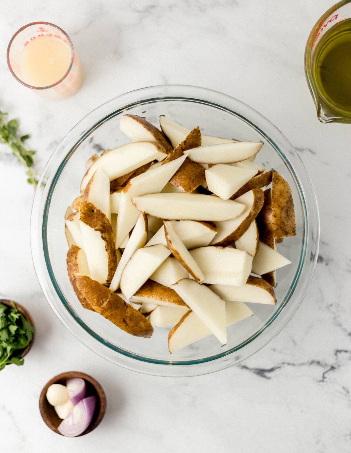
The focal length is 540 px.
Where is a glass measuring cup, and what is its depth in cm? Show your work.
Position in the image: (22, 65)
Edges: (17, 31), (74, 92)
Size in the image = sqrt((74 - 17)^2 + (92 - 31)^2) = 83 px
Real size ≈ 8.1 cm
Depth = focal length * real size / size in the image = 540 * 8.1 / 83 = 52.7 cm
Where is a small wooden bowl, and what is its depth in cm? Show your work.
Position in the image: (90, 392)
Edges: (39, 407), (105, 395)
Size in the image = sqrt((105 - 39)^2 + (407 - 395)^2) = 67 px
Real size ≈ 6.5 cm
Depth = focal length * real size / size in the image = 540 * 6.5 / 67 = 52.4 cm
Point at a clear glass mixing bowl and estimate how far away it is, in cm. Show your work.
Position in the image: (110, 137)
Edges: (146, 89), (194, 373)
Size in the image = sqrt((194 - 146)^2 + (373 - 89)^2) = 288 px
Real size ≈ 26.1 cm
Depth = focal length * real size / size in the image = 540 * 26.1 / 288 = 48.9 cm
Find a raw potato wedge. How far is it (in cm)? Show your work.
Position in the image: (187, 206)
Edges: (132, 202), (243, 210)
Size in the image = sqrt((243 - 132)^2 + (210 - 202)^2) = 111 px
Real size ≈ 8.7 cm
Depth = focal length * real size / size in the image = 540 * 8.7 / 111 = 42.3 cm
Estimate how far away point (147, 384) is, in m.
0.530
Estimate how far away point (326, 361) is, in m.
0.526
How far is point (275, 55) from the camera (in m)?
0.523
